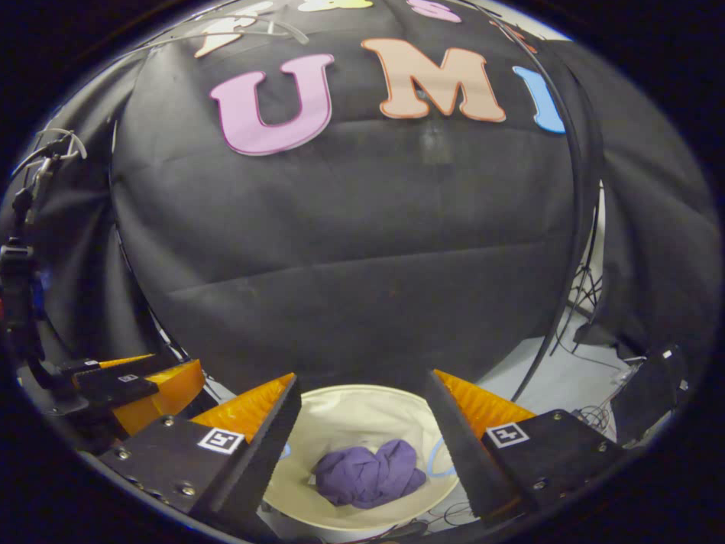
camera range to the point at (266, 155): 42.9 centimetres
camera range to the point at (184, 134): 37.0 centimetres
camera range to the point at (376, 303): 58.9 centimetres
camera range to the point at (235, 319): 56.3 centimetres
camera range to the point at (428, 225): 51.8 centimetres
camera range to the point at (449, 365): 73.1 centimetres
